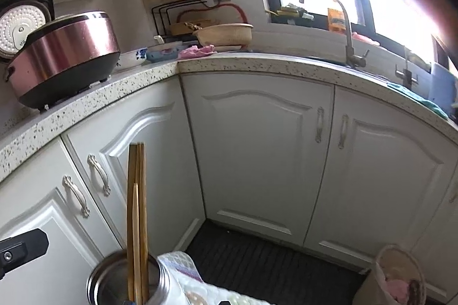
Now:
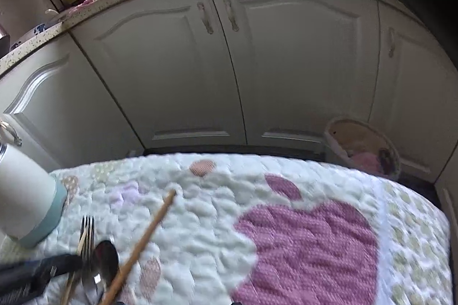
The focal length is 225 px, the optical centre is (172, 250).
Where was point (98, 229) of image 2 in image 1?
out of view
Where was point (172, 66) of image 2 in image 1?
[269, 157]
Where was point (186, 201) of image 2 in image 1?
out of view
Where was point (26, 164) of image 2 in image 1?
[180, 295]
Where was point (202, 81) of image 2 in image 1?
[289, 181]
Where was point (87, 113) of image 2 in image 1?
[172, 175]
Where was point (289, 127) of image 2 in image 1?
[345, 242]
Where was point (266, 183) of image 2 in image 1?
out of view
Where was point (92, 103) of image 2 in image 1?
[179, 164]
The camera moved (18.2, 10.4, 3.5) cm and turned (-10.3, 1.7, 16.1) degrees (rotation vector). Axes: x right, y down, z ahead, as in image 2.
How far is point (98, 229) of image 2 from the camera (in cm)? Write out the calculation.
Match in image 1: out of view, so can't triangulate
Depth by eye ≈ 22.3 cm
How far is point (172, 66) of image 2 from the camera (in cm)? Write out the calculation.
Match in image 1: (269, 157)
Lens distortion: too large to triangulate
Depth by eye ≈ 52.9 cm
